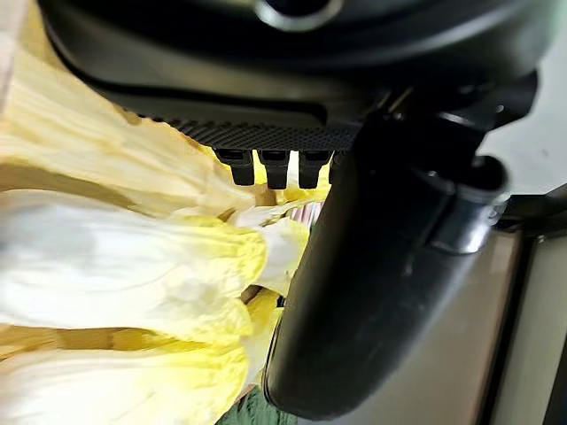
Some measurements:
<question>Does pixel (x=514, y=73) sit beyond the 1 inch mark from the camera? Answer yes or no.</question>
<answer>Yes.</answer>
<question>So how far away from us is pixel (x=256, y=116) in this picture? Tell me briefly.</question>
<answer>That's 2.5 inches.</answer>
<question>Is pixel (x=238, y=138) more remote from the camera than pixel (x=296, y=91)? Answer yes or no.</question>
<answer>Yes.</answer>
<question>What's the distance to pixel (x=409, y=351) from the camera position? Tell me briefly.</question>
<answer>About 2.5 inches from the camera.</answer>
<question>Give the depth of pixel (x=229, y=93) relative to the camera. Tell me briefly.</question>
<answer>2.1 inches, roughly.</answer>
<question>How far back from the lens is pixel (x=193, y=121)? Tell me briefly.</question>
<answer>It's 2.7 inches away.</answer>
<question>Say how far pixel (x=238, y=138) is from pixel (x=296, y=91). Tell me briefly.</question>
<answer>1.3 inches</answer>
